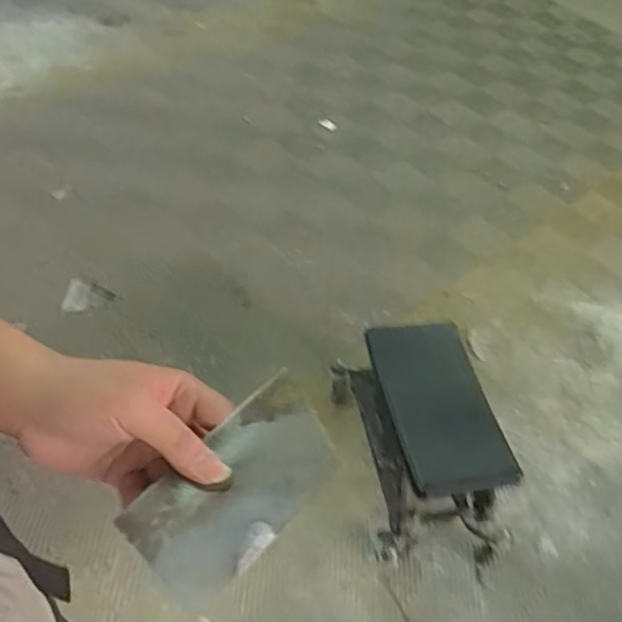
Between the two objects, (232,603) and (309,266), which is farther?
(309,266)

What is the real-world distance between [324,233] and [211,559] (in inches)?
48.24

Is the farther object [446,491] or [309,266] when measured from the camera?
[309,266]

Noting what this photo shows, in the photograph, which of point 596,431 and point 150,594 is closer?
point 150,594

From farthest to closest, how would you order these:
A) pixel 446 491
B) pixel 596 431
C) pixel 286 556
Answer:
pixel 596 431 > pixel 286 556 > pixel 446 491

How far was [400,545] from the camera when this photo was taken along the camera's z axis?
3.872 ft

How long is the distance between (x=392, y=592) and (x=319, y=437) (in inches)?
38.04

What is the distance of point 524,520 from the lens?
50.96 inches

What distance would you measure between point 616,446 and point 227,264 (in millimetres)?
986

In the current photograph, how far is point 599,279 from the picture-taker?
55.72 inches

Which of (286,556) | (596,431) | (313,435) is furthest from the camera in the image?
(596,431)

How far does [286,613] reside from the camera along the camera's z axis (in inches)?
46.17

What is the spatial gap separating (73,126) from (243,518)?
1369mm

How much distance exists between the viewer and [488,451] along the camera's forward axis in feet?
3.623

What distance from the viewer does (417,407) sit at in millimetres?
1151

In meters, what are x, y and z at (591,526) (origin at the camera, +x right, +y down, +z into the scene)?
(0.604, 0.465, 1.273)

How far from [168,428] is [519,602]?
1.159 m

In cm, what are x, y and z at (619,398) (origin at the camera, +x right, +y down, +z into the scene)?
(72.1, 20.4, 138.1)

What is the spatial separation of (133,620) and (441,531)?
640 mm

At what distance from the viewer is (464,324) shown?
4.751ft

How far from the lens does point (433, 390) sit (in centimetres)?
115.9

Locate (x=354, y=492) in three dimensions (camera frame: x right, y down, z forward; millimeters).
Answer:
(95, 392, 1283)

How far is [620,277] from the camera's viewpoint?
1408 millimetres
